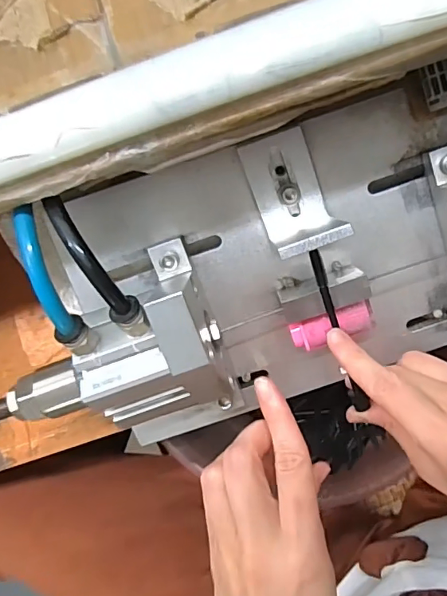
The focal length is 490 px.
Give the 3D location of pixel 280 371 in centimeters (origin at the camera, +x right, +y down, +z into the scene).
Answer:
(3.7, 4.6, 30.7)

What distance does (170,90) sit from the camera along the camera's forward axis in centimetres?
18.7

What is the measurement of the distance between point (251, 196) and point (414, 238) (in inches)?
4.01

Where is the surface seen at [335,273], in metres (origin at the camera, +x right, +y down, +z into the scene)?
(0.068, -0.015, 0.286)

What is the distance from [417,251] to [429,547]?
0.252 meters

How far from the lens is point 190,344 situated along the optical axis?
233mm

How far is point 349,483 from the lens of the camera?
49.4 cm

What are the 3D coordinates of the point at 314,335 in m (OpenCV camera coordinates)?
(0.053, 0.021, 0.276)

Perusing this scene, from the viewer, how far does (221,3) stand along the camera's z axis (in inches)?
7.83

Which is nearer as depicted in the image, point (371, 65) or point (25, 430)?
point (371, 65)

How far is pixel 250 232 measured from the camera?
0.940 feet

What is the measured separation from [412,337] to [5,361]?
0.284 meters

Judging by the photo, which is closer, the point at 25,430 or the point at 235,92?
the point at 235,92

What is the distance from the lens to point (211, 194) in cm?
28.1

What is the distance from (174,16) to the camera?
0.664 feet

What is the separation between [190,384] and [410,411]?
0.109 metres

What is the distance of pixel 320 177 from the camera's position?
27.5 cm

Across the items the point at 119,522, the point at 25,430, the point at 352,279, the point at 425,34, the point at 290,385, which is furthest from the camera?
the point at 119,522

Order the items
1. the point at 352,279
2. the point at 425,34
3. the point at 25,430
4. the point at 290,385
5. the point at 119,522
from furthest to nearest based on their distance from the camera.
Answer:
1. the point at 119,522
2. the point at 25,430
3. the point at 290,385
4. the point at 352,279
5. the point at 425,34

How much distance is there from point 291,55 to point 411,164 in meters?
0.126

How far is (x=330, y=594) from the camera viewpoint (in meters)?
0.214

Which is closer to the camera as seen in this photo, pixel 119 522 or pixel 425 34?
pixel 425 34

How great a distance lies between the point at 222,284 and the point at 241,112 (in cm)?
12.1
